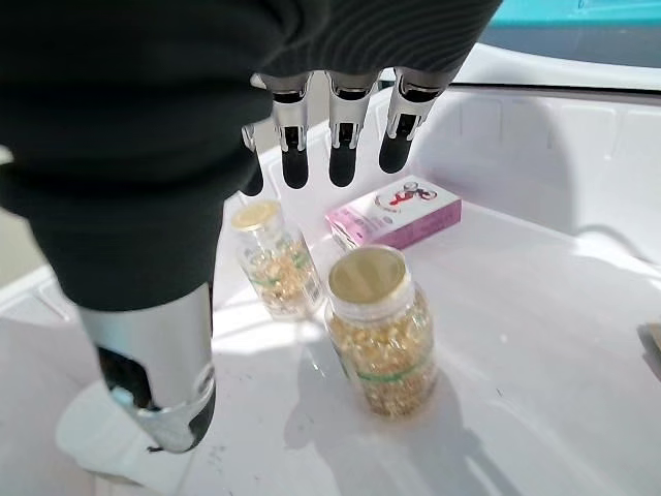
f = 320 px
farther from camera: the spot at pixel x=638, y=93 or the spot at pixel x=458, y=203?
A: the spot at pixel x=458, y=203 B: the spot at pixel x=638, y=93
A
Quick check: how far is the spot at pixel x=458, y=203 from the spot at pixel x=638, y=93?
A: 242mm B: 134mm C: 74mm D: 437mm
B
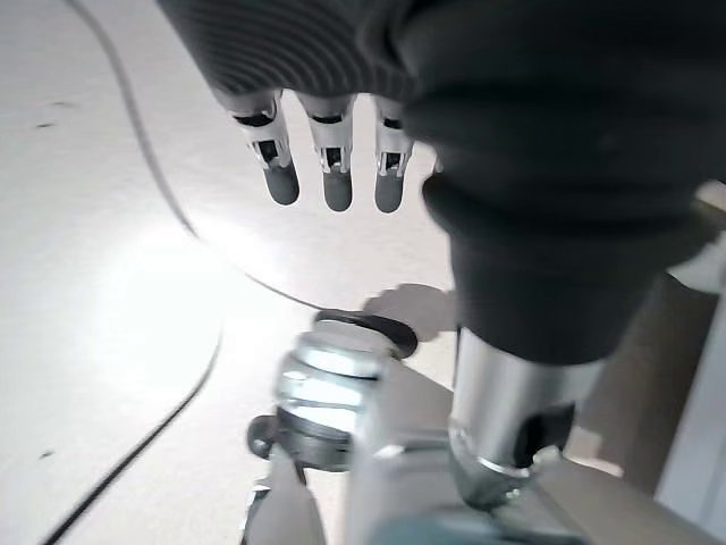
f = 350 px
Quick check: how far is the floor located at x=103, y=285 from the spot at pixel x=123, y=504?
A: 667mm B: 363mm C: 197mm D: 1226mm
B
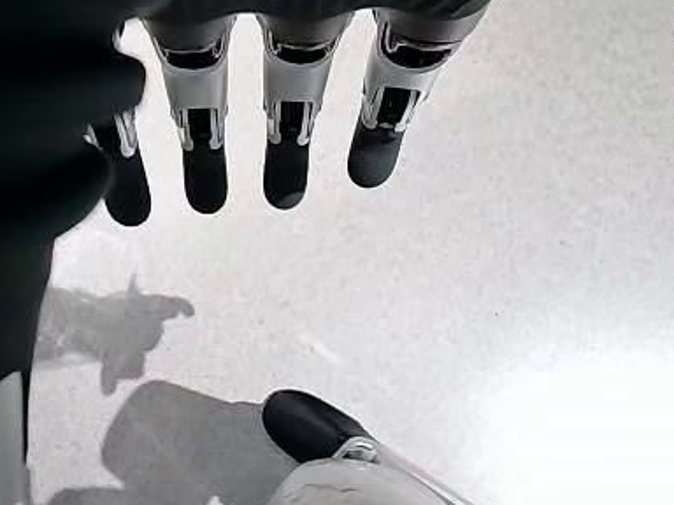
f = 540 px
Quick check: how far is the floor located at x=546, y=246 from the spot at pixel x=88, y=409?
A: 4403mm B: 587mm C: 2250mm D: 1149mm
B
